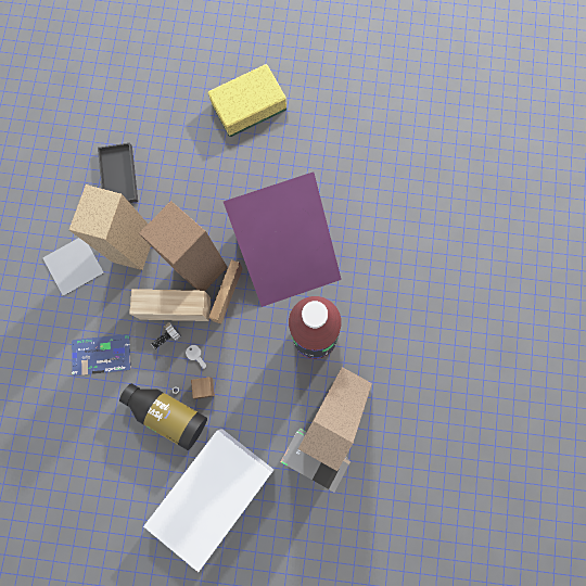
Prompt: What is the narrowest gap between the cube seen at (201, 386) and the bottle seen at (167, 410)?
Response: approx. 13 mm

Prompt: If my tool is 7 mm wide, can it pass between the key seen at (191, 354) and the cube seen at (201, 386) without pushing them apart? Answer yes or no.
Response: yes

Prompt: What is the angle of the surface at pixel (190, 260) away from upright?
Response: approx. 0 deg

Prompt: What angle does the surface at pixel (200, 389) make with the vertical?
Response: approx. 90 deg

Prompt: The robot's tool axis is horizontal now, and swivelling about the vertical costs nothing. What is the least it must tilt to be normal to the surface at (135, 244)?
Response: approx. 0 deg

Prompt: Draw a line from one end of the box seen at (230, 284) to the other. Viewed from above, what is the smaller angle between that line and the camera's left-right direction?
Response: approx. 70 deg

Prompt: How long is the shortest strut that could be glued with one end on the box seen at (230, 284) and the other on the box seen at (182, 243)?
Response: approx. 9 mm

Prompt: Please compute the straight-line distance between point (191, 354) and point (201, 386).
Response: approx. 58 mm

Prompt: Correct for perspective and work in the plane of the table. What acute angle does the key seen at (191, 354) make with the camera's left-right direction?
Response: approx. 52 deg

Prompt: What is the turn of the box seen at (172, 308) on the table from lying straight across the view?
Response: approx. 2 deg

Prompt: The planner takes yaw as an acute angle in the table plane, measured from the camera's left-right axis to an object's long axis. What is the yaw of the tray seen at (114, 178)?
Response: approx. 81 deg

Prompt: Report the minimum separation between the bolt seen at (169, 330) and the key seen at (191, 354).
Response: approx. 19 mm

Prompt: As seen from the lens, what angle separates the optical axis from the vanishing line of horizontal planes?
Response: approx. 78 deg

